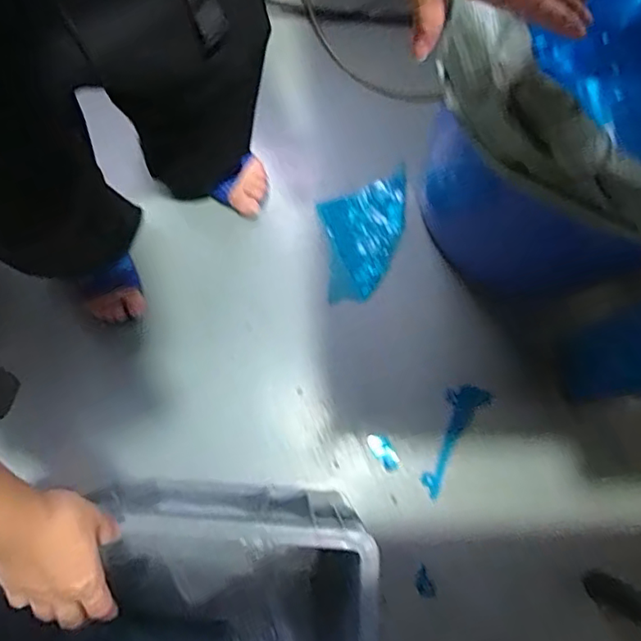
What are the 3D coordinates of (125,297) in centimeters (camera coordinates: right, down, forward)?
(-29.7, -3.8, 82.3)

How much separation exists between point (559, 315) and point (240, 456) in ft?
1.642

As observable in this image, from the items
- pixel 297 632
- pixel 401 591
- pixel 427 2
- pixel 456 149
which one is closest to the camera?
pixel 427 2

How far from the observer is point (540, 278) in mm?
824

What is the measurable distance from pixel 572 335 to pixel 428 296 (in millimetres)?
202

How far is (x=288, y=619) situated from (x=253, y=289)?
17.60 inches

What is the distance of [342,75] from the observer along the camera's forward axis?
919 mm

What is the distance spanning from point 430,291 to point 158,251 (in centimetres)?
43.0

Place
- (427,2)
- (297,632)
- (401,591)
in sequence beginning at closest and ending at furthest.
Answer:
(427,2) → (297,632) → (401,591)

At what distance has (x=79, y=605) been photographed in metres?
0.443

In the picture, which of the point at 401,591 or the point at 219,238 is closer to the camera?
the point at 219,238

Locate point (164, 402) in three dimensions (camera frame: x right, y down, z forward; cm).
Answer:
(-23.8, 12.0, 84.5)

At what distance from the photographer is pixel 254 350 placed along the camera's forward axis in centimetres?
86.3

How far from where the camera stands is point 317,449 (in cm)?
83.8

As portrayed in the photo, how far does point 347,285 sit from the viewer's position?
0.870m

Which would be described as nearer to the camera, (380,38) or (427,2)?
(427,2)

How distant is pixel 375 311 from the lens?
880 millimetres

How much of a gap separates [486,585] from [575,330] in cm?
42.7

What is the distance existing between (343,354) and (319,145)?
0.346 m

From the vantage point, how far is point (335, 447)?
2.752 feet

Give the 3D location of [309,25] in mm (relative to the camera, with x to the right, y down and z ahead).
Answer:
(-19, -517, 918)

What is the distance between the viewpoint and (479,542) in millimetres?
980

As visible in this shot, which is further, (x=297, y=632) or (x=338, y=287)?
(x=338, y=287)
